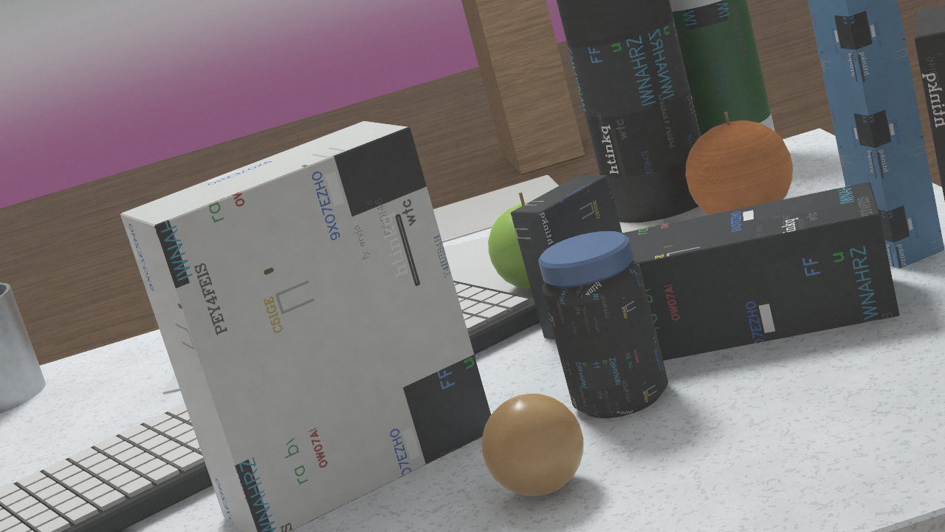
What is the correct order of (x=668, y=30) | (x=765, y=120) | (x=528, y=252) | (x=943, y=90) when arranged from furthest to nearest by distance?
(x=765, y=120) → (x=668, y=30) → (x=528, y=252) → (x=943, y=90)

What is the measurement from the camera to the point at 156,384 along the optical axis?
128.4 cm

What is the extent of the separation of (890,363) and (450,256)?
1.671 ft

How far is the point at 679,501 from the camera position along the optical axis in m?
0.868

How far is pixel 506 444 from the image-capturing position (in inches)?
35.11

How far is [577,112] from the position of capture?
473.9cm

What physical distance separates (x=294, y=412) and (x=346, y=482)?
57 mm

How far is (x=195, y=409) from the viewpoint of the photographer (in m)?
0.967

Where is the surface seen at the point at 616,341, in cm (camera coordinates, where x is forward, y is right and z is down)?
(97.2, 8.5, 4.5)

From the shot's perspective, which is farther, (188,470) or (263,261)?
(188,470)

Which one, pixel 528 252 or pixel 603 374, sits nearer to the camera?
pixel 603 374

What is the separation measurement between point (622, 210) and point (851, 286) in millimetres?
352

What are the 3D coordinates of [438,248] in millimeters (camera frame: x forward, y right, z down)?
(984, -21, -10)

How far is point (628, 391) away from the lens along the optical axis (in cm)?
98.1

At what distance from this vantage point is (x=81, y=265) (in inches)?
179.82

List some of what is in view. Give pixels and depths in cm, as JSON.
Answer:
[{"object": "ball", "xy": [532, 445], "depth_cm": 88.8}, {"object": "box", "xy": [766, 271], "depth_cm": 102.7}]

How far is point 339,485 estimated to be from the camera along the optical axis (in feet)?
3.189

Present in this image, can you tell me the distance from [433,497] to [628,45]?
48.2 cm
